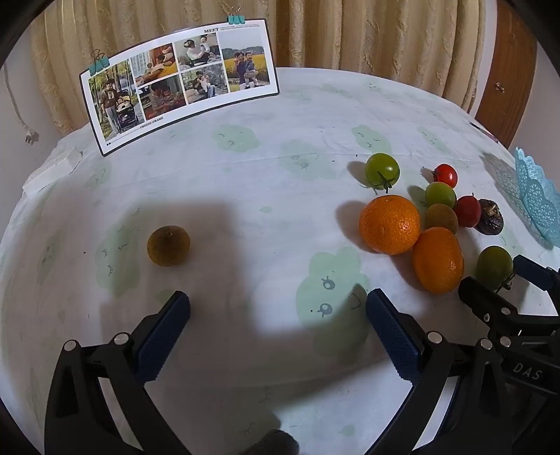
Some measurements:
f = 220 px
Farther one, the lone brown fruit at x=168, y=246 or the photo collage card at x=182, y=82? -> The photo collage card
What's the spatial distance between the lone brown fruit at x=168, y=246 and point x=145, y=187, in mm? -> About 99 millimetres
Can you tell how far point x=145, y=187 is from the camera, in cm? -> About 17.3 centimetres
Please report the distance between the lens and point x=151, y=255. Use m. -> About 0.114 metres
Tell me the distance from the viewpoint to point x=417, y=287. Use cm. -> About 11.3 centimetres
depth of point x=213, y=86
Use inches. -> About 10.0 inches
